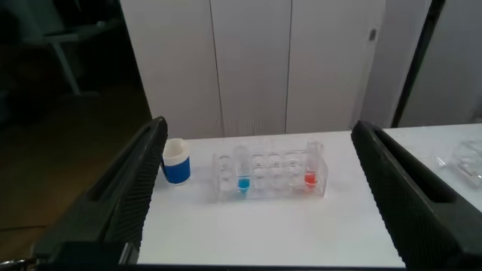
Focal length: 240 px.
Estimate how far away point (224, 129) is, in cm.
156.5
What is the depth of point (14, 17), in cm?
244.3
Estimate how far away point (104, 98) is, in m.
2.876
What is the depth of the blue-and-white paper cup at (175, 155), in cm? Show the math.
Real size ≈ 10.8 cm
Edges: (175, 138), (177, 184)
Size in the image = sqrt((177 - 175)^2 + (184 - 138)^2) = 46 px
Distance from the camera = focal length * real size / size in the image = 240 * 10.8 / 46 = 56.3 cm
